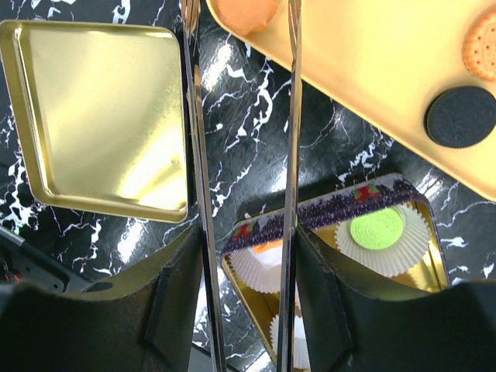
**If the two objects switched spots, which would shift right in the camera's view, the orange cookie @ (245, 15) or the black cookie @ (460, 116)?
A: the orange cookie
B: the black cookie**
A

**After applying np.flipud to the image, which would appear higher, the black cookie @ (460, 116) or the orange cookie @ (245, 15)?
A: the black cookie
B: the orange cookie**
A

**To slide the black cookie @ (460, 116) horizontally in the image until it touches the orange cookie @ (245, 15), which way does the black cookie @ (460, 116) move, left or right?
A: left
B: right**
A

